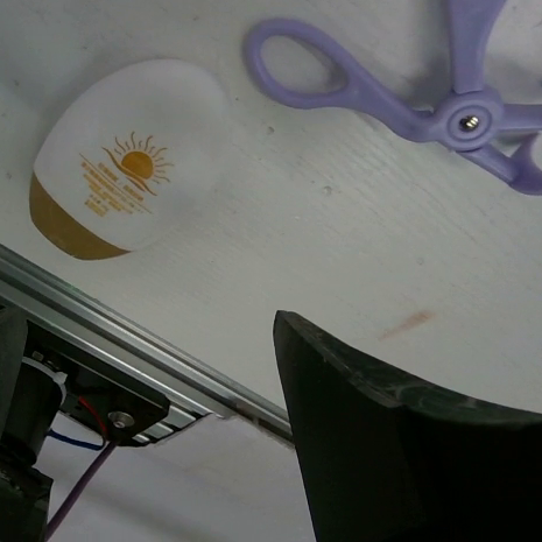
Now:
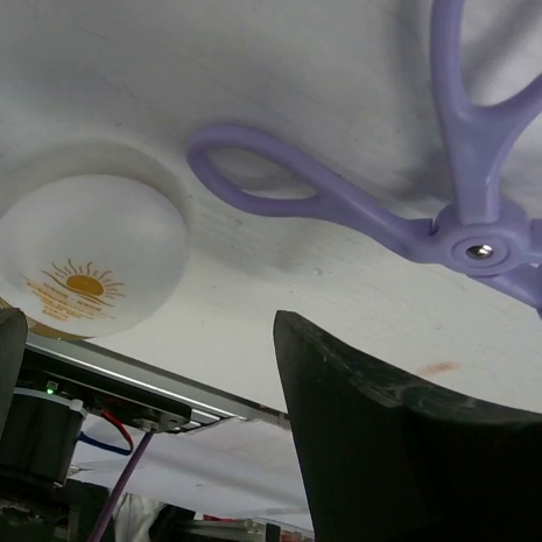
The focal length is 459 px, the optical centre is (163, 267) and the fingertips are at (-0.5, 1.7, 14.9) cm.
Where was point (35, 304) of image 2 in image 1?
[80, 194]
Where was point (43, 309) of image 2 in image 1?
[87, 199]
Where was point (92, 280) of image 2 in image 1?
[146, 158]
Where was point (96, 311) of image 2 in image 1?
[137, 202]
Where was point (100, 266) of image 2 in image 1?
[159, 141]
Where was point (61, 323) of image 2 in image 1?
[98, 220]
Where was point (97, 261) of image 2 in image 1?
[157, 135]
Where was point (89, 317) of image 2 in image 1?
[128, 210]
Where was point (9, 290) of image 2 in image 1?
[58, 178]
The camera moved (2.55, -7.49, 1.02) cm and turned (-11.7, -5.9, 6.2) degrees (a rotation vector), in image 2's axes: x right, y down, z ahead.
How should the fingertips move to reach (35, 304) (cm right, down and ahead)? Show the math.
Same point in image 1: (80, 194)
Lens distortion: small
Corrected for the turn = (80, 194) rotated by (11.7, 5.9, -6.2) degrees = (112, 103)
Disparity in y = 103 − 304 = -201 px
Pixels from centre = 103 − 267 = -164 px
Depth = (focal length × move down − pixels from centre × move ahead) / disparity = (459 × (-7.49) − (-164) × 1.02) / (-201) = (-3437.91 − (-167.28)) / (-201) = -3270.63 / (-201) = 16.3 cm
Right of the camera = (x − centre x) × depth / focal length = (35 − 163) × 16.3 / 459 = -4.5 cm
Down from the camera = (y − centre y) × depth / focal length = (304 − 267) × 16.3 / 459 = 1.3 cm
From the fingertips = (right, down, depth) − fingertips = (-4.5, 1.3, 16.3) − (-0.5, 1.7, 14.9) = (-4.0, -0.4, 1.4) cm
If I closed now, would that point be between the fingertips? maybe
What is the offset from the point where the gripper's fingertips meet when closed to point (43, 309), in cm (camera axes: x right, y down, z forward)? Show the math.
Same point in image 1: (87, 199)
Lens distortion: small
Corrected for the turn = (87, 199) rotated by (11.7, 5.9, -6.2) degrees = (120, 107)
Disparity in y = 107 − 309 = -202 px
Pixels from centre = 107 − 267 = -160 px
Depth = (focal length × move down − pixels from centre × move ahead) / disparity = (459 × (-7.49) − (-160) × 1.02) / (-202) = (-3437.91 − (-163.2)) / (-202) = -3274.71 / (-202) = 16.2 cm
Right of the camera = (x − centre x) × depth / focal length = (43 − 163) × 16.2 / 459 = -4.2 cm
Down from the camera = (y − centre y) × depth / focal length = (309 − 267) × 16.2 / 459 = 1.5 cm
From the fingertips = (right, down, depth) − fingertips = (-4.2, 1.5, 16.2) − (-0.5, 1.7, 14.9) = (-3.7, -0.2, 1.3) cm
If I closed now, would that point be between the fingertips? maybe
